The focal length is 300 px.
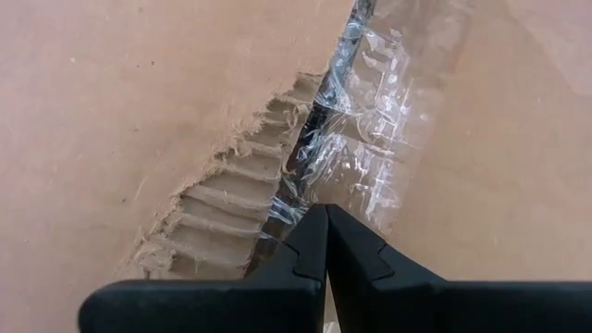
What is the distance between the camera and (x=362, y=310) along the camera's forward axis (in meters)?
0.064

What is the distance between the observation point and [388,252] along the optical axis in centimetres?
7.0

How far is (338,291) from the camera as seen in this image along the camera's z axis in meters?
0.085

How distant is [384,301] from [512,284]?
22mm

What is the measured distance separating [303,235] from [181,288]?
0.154 ft

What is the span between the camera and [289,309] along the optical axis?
35 millimetres

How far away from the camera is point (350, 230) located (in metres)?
0.083

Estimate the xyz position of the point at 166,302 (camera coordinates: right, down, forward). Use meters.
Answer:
(-0.015, 0.016, 0.035)

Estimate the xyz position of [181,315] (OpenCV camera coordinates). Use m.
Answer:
(-0.014, 0.017, 0.035)

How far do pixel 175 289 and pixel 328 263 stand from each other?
6.2 cm

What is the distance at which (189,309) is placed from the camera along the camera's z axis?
0.115ft

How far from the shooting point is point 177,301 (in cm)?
3.5

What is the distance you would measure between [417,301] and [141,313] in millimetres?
36

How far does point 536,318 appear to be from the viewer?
0.116 ft

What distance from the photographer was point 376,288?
5.6 cm

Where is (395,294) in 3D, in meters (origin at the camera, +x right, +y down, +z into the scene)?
(0.016, 0.020, 0.048)
